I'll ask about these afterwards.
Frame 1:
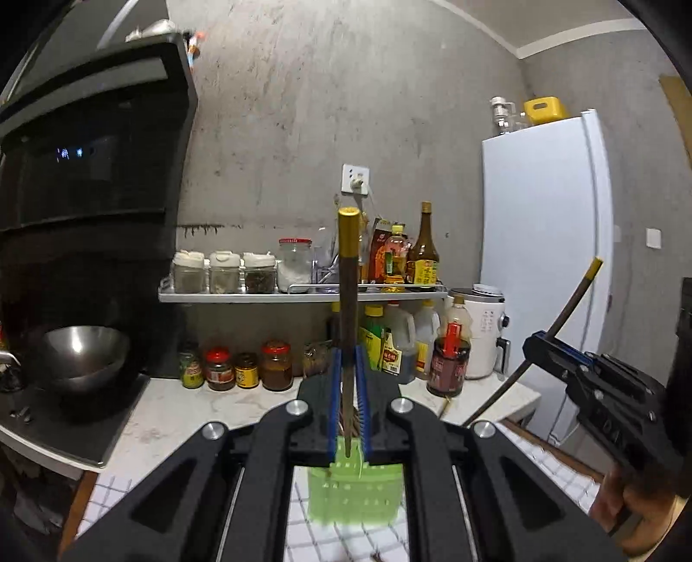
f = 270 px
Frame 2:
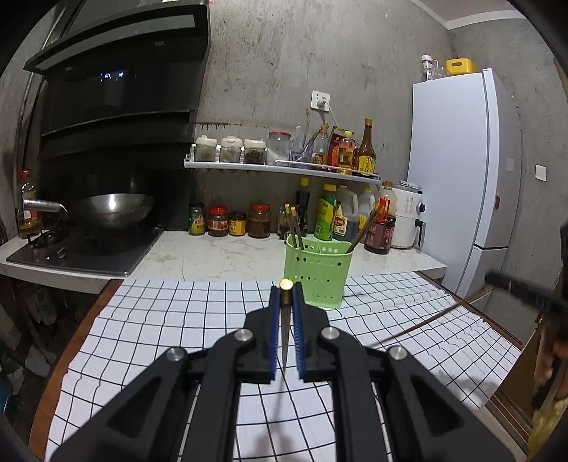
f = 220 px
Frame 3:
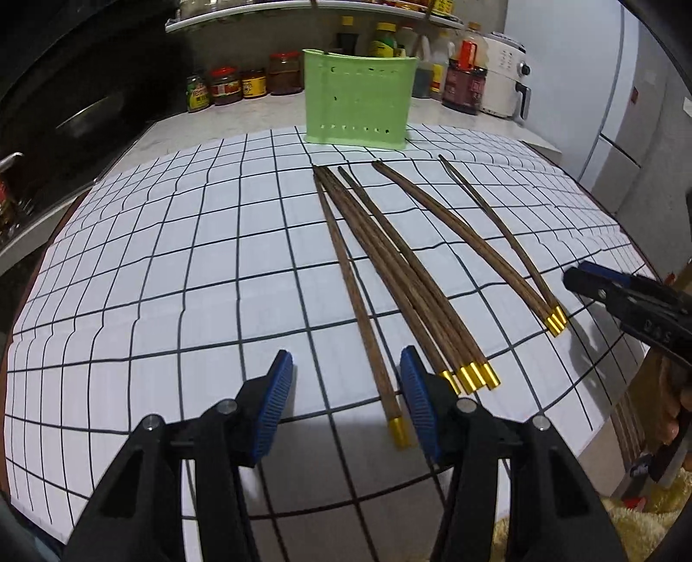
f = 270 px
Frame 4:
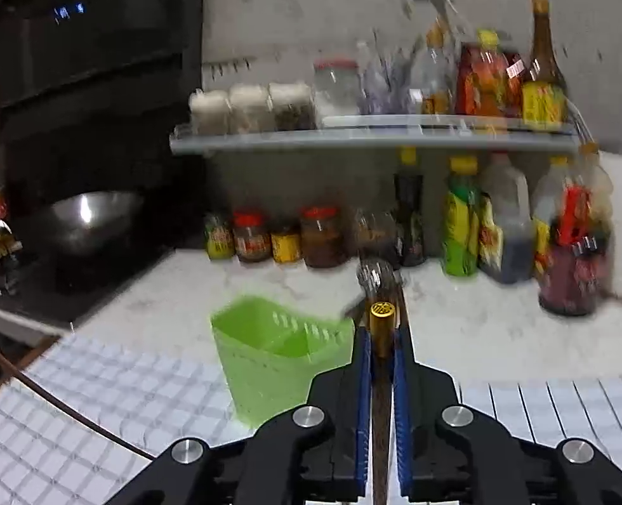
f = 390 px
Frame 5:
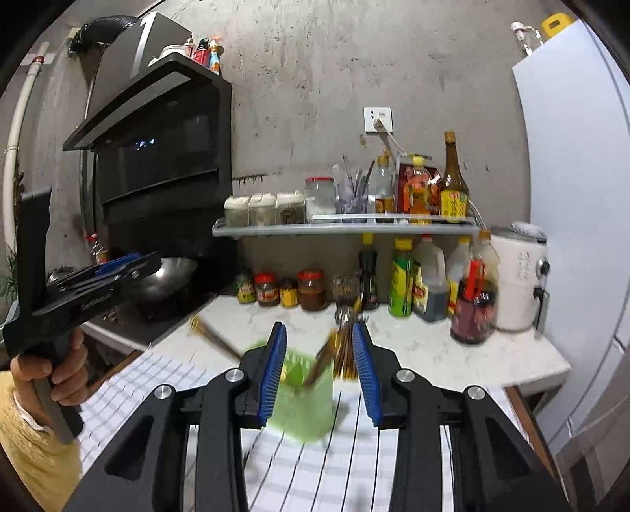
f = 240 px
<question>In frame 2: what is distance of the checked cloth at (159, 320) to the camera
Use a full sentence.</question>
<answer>Relative to the camera, the checked cloth at (159, 320) sits at a depth of 344 millimeters.</answer>
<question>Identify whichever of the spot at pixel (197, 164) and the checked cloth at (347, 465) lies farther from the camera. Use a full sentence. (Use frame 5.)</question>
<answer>Comparing the spot at pixel (197, 164) with the checked cloth at (347, 465), the object at greater depth is the spot at pixel (197, 164).</answer>
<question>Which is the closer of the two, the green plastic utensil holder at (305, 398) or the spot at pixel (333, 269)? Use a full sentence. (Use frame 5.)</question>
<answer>From the camera's viewpoint, the closer of the green plastic utensil holder at (305, 398) and the spot at pixel (333, 269) is the green plastic utensil holder at (305, 398).</answer>
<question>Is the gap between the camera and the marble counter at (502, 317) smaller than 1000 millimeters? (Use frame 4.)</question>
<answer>Yes</answer>
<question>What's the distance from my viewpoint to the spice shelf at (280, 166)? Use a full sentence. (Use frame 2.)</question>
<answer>In camera coordinates, the spice shelf at (280, 166) has a depth of 748 millimeters.</answer>
